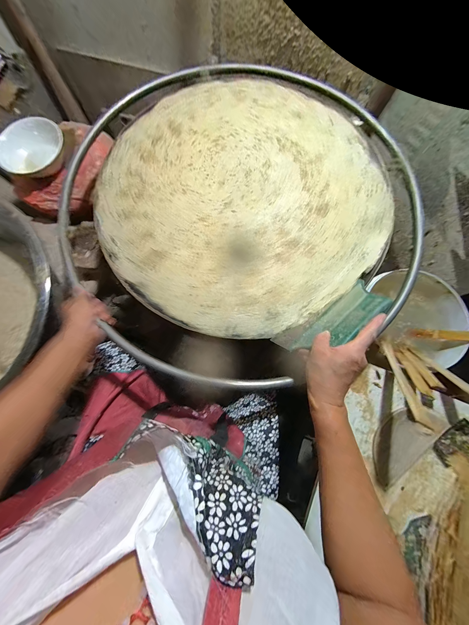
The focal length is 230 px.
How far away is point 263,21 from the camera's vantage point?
61.6cm

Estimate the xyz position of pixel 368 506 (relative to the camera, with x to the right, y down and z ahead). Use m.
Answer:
(0.157, 0.227, 0.265)

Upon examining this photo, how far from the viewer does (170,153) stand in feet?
1.69

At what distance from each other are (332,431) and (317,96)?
74.6cm

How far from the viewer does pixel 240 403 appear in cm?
55.5

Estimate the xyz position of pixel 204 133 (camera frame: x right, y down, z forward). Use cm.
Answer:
(-6.9, -42.0, 53.0)

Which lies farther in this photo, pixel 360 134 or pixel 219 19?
pixel 219 19

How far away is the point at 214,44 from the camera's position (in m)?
0.62

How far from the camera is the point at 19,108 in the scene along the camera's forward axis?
0.80 m

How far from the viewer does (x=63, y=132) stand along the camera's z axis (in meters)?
0.64

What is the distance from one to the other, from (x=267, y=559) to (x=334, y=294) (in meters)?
0.37

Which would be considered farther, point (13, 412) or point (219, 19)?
point (219, 19)

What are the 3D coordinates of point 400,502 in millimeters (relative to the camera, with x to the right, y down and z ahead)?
(373, 427, 510)

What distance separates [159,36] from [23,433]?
3.685 feet

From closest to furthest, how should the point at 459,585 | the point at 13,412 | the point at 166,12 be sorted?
the point at 13,412 < the point at 459,585 < the point at 166,12

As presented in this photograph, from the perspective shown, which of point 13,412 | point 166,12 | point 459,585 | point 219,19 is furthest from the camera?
point 166,12

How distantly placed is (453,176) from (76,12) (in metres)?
1.20

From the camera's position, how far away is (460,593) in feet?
1.41

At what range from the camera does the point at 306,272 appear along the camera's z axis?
1.500 feet

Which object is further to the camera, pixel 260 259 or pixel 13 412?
pixel 260 259

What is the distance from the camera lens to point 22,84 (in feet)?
2.57

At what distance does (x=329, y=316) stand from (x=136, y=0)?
40.37 inches

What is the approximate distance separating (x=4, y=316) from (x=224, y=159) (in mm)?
710
